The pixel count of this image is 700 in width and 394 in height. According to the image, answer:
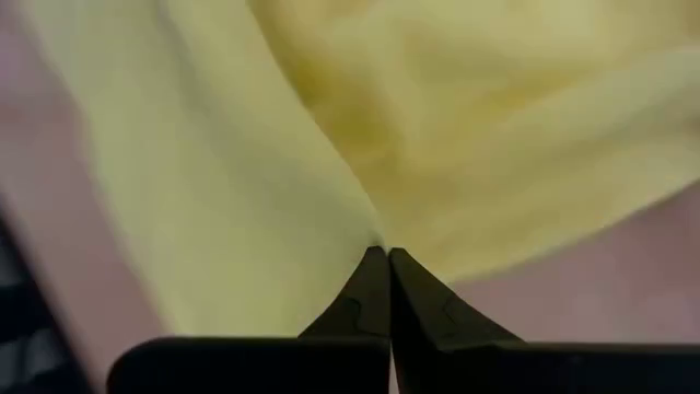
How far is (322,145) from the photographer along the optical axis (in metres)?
0.172

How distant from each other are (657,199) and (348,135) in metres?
0.135

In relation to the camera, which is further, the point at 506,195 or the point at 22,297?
the point at 22,297

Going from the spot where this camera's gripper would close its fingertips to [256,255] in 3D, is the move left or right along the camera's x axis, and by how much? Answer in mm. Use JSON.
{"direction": "left", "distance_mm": 62}

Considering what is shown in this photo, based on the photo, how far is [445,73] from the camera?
15.7 cm

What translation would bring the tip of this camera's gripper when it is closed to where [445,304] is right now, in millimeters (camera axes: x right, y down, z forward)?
(8, 2, -40)

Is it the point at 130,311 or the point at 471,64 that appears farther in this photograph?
the point at 130,311

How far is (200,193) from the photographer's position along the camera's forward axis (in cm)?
19.7

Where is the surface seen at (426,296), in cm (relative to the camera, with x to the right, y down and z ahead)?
(1.5, 2.0, 7.4)

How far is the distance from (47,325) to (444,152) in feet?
0.893

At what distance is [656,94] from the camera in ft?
0.456

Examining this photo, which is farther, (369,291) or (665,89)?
(665,89)

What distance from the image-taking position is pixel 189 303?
204mm

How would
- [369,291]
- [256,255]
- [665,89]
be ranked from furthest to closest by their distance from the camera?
[256,255] > [665,89] > [369,291]

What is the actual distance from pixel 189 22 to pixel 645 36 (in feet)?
0.675

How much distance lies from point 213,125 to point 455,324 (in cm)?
16.6

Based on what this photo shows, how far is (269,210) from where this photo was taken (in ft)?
0.608

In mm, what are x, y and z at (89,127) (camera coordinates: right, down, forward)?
(-158, -43, 212)

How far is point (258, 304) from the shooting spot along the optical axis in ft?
0.636

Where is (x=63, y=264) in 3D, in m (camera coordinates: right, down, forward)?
(-0.185, 0.042, 0.226)

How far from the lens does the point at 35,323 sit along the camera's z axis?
0.757ft

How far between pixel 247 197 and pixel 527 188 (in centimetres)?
13.6

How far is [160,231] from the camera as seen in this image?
0.205 meters

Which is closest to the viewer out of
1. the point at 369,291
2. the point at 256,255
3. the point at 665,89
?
the point at 369,291

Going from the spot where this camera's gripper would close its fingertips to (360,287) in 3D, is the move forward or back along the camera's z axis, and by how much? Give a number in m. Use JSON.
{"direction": "back", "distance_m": 0.032}

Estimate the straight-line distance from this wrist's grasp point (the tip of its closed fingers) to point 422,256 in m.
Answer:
0.063

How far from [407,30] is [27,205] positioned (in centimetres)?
25.9
